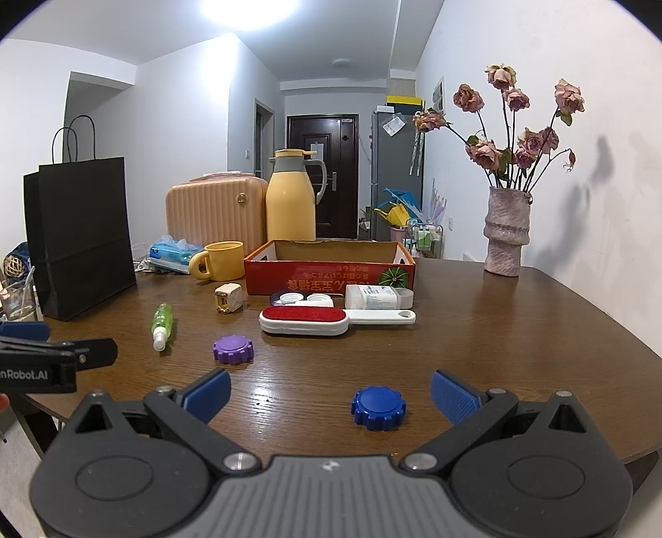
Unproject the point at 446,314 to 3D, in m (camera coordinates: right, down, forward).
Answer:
(0.202, 0.028, 0.521)

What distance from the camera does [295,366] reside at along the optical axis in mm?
374

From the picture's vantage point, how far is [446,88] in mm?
1840

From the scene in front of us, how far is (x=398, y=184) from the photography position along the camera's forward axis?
10.205 feet

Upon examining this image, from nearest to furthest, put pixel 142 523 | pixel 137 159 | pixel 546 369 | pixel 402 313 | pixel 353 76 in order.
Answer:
1. pixel 142 523
2. pixel 546 369
3. pixel 402 313
4. pixel 137 159
5. pixel 353 76

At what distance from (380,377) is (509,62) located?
1377mm

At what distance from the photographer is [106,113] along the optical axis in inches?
101.51

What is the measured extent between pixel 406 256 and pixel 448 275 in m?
0.173

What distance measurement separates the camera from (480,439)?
6.4cm

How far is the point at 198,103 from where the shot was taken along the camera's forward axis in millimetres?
2523

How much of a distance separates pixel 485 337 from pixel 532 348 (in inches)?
3.24

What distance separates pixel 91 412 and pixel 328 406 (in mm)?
262

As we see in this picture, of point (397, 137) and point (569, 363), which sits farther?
point (397, 137)

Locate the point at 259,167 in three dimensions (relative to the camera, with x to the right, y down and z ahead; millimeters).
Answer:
(-1005, -1801, 3889)

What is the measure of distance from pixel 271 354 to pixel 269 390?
0.256 feet

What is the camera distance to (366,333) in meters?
0.457

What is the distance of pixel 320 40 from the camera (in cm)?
262.9

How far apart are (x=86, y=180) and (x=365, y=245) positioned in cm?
69.6

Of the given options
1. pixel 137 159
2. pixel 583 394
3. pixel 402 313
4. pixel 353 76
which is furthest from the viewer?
pixel 353 76

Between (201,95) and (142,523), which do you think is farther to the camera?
(201,95)

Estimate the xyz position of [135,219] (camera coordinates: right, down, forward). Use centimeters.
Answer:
(-234.0, -93.7, 303.8)

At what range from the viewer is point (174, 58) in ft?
7.639
